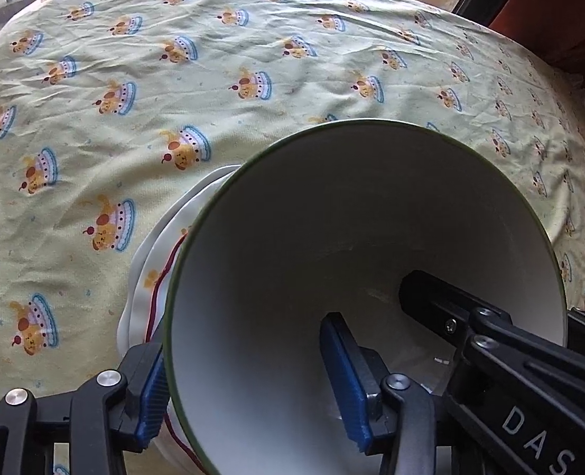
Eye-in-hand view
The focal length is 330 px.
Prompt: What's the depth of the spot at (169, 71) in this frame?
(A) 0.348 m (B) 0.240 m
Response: B

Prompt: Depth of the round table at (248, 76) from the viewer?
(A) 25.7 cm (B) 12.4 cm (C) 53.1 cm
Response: A

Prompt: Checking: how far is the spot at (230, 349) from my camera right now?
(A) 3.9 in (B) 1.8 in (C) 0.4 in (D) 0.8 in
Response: A

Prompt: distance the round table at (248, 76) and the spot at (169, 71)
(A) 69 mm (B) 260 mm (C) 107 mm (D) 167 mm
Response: A

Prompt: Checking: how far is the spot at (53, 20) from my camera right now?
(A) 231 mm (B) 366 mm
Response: A

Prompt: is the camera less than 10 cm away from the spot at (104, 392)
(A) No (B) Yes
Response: B

